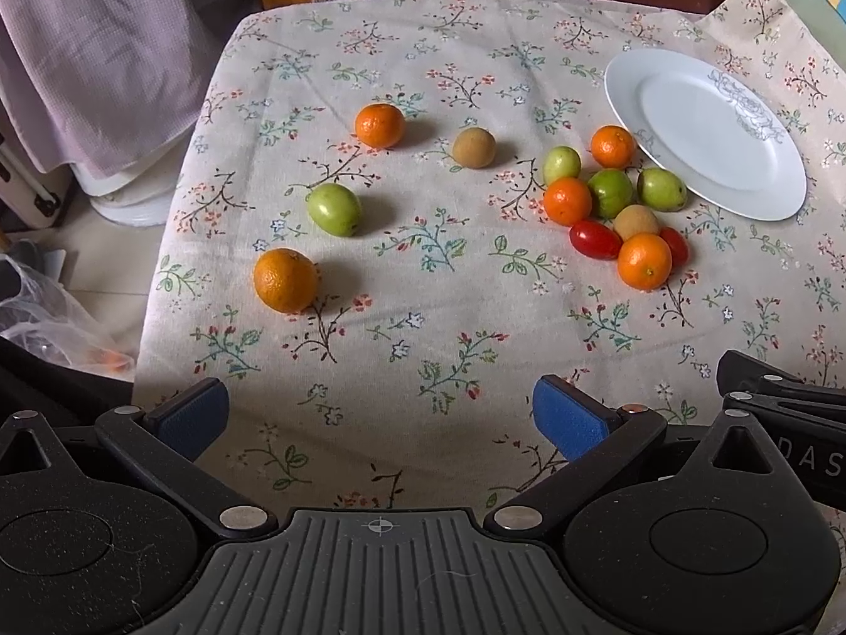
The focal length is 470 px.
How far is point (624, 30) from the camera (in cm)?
39.9
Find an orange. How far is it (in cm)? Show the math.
Pixel: (285, 277)
Edge pixels: (253, 268), (316, 293)
Apparent size = √((316 − 253)² + (293 − 268)²) = 68 px
Physical size ≈ 3.5 cm
Distance from the camera = focal length × physical size / apparent size = 470 × 3.5 / 68 = 24.2 cm
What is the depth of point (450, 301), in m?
0.250
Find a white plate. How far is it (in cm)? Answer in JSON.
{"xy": [703, 127], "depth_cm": 31.8}
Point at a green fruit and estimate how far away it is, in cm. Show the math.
Pixel: (334, 206)
Edge pixels: (323, 230), (344, 187)
Apparent size = √((344 − 323)² + (230 − 187)²) = 48 px
Physical size ≈ 2.7 cm
Distance from the camera = focal length × physical size / apparent size = 470 × 2.7 / 48 = 26.4 cm
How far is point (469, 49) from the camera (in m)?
0.375
